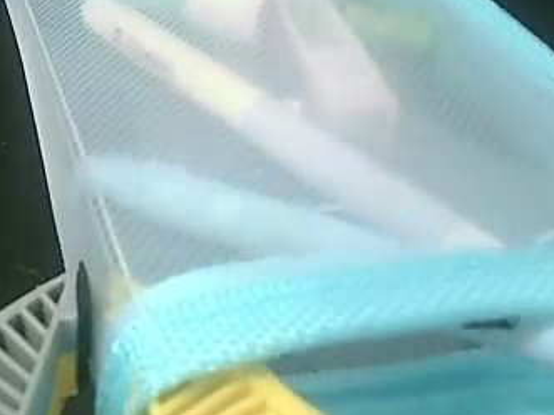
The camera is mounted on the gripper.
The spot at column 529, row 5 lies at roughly 29.4 cm from the camera.
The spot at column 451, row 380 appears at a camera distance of 14.3 cm.
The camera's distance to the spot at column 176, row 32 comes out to 23.5 cm.
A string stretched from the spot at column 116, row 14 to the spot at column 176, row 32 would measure 2.1 cm.
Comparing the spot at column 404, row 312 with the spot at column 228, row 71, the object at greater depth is the spot at column 228, row 71.
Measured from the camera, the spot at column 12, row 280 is 23.5 cm away.
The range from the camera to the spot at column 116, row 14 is 23.7 cm.
